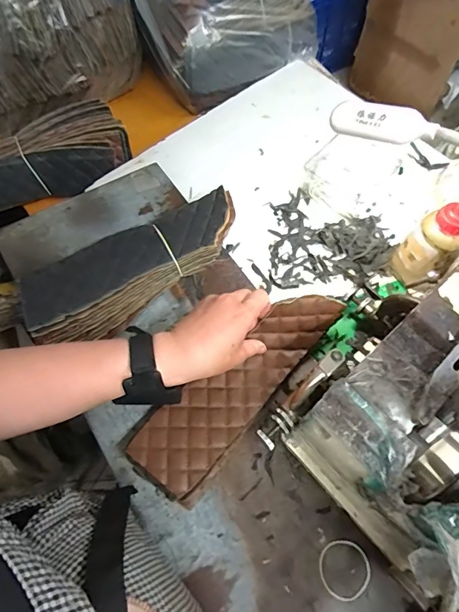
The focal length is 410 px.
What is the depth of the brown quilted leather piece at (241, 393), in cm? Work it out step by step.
Edge pixels: (319, 295), (165, 495)
Physical size ≈ 27.1 cm
Size in the image = sqrt((319 - 165)^2 + (495 - 295)^2) = 252 px
Depth = focal length * physical size / size in the image = 410 * 27.1 / 252 = 44.1 cm
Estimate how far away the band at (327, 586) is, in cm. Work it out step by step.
Edge pixels: (345, 539), (345, 603)
Physical size ≈ 6.1 cm
Size in the image = 603 - 539 = 64 px
Depth = focal length * physical size / size in the image = 410 * 6.1 / 64 = 39.1 cm
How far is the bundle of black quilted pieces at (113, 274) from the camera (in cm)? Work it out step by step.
Edge pixels: (23, 320), (233, 221)
Physical size ≈ 28.5 cm
Size in the image = sqrt((233 - 23)^2 + (320 - 221)^2) = 232 px
Depth = focal length * physical size / size in the image = 410 * 28.5 / 232 = 50.4 cm
